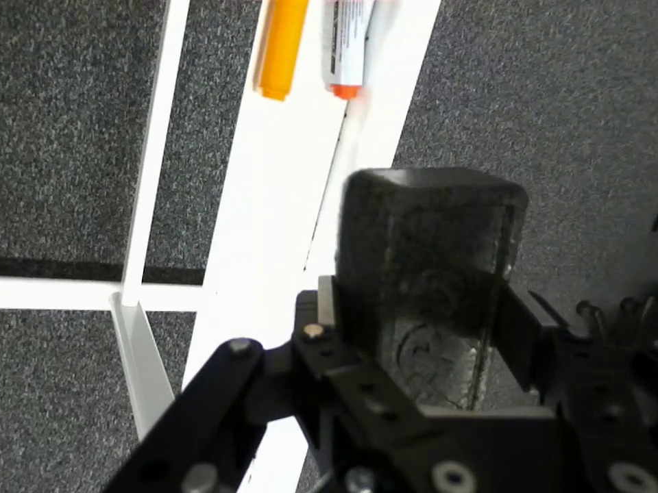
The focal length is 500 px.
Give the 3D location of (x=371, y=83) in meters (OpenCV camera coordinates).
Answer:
(0.024, -0.091, 0.278)

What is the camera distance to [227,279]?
10.94 inches

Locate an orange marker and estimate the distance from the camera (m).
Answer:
(284,51), 0.245 m

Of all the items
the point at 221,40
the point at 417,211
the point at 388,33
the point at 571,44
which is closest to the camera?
the point at 417,211

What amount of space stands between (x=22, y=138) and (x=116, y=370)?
510 millimetres

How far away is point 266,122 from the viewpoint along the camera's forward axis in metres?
0.265

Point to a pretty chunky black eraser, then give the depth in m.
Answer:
[432,253], 0.144 m

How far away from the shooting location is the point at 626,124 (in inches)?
59.96

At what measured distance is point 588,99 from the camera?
1.404m

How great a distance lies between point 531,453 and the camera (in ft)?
0.295

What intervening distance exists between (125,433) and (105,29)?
2.812ft

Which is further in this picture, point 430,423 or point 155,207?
point 155,207

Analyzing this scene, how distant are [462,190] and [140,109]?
2.798 ft

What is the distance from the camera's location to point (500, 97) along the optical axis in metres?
1.258

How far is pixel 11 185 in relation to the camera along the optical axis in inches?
33.00

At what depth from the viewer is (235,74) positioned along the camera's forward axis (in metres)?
0.929

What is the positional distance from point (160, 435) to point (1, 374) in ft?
3.546

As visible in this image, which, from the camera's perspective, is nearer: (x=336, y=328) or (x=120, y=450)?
(x=336, y=328)

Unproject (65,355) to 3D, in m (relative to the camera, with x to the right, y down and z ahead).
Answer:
(-0.530, 0.219, 0.998)
